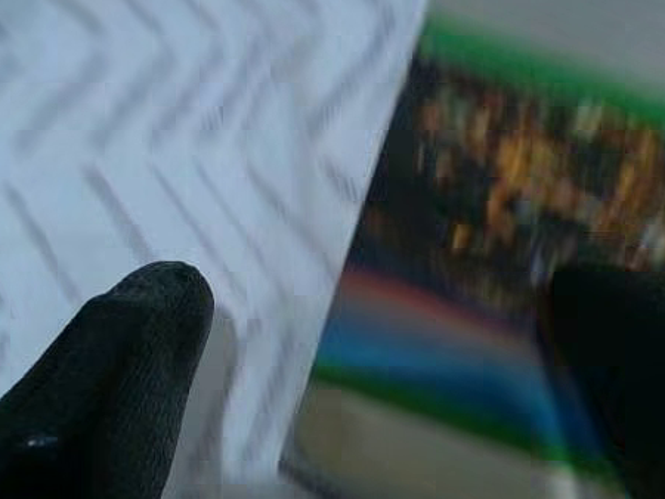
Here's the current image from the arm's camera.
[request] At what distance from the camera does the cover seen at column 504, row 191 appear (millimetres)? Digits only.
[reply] 124
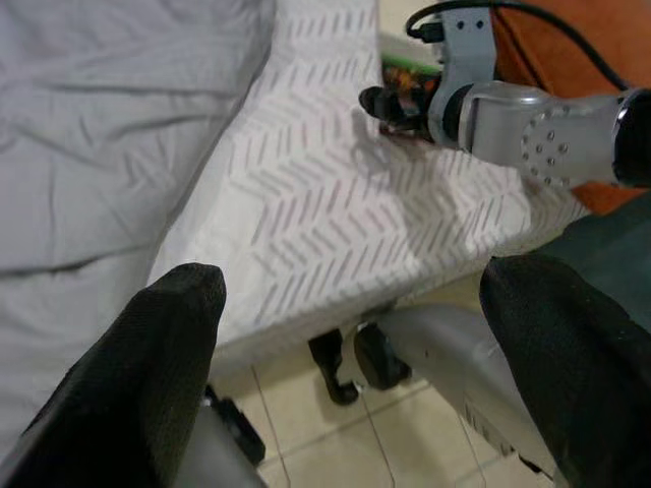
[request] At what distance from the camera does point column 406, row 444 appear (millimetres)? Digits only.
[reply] 838
